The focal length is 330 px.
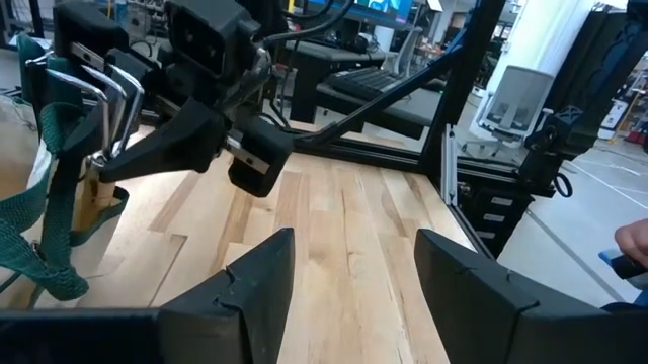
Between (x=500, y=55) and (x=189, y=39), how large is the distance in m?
3.795

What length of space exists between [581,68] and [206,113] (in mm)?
3838

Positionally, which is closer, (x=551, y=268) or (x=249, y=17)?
(x=249, y=17)

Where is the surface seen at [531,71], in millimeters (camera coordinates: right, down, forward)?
(1962, -1095, 3121)

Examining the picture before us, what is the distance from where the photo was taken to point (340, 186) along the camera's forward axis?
528mm

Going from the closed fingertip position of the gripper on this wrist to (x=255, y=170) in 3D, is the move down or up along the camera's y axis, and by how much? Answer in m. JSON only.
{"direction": "up", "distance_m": 0.030}

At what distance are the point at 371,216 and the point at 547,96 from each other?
356.8 cm

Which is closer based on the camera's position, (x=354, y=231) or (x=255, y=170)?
(x=255, y=170)

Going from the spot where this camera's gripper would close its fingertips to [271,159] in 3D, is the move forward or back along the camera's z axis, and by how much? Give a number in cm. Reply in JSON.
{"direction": "forward", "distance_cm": 13.8}

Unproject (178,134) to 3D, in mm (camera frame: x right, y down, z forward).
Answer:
(-93, -31, 204)

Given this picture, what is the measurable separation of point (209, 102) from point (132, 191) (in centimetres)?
25.7

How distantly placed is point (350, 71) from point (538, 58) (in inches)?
117.65

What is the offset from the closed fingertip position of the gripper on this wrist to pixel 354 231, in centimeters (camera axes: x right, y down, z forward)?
(2.6, 4.1, 31.6)

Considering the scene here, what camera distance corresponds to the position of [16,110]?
213 mm

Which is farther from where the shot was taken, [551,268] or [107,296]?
[551,268]

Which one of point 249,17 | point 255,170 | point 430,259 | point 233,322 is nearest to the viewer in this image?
point 233,322

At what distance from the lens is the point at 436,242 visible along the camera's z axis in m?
0.093

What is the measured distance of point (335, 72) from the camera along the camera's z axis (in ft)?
2.902

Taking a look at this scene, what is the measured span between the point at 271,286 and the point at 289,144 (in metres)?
0.186

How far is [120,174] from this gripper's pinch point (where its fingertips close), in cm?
15.5

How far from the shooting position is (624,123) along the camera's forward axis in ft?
12.043

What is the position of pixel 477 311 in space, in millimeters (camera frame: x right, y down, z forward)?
(33, 28, 71)

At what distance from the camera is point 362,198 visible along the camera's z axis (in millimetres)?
509

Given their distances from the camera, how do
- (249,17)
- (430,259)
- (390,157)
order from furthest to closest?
(390,157) → (249,17) → (430,259)

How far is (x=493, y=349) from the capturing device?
0.065 m

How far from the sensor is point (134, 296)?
10.80 inches

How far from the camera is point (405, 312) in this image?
1.045 feet
